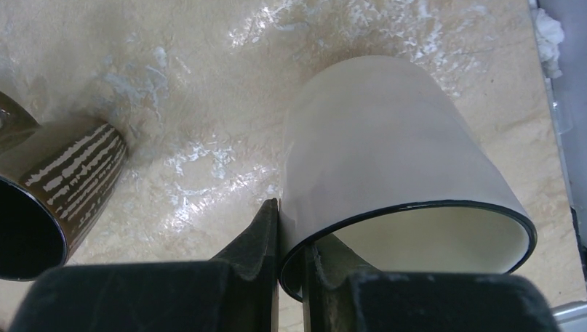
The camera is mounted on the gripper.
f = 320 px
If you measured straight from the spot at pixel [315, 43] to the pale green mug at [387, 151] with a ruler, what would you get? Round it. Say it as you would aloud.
Eleven centimetres
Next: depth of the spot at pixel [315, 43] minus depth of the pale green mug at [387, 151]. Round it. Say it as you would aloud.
Eight centimetres
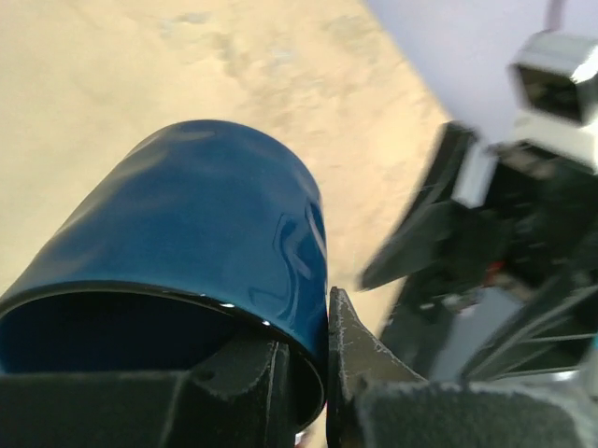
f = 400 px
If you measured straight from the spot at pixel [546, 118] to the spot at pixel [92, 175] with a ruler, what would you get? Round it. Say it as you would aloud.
Thirty-eight centimetres
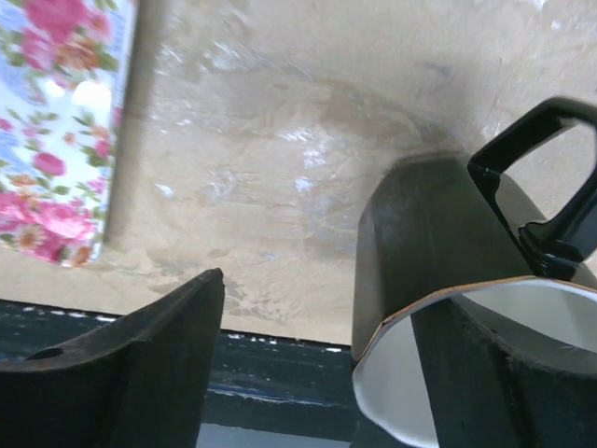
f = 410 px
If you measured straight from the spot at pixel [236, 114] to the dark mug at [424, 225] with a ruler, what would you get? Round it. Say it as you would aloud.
Eleven centimetres
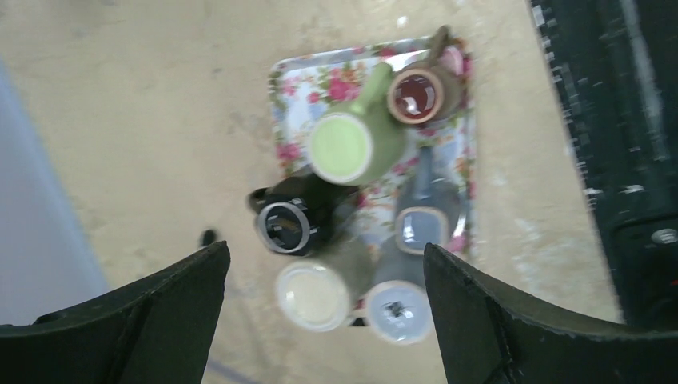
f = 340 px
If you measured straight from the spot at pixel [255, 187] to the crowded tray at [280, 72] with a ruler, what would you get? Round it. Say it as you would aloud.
Fifteen centimetres
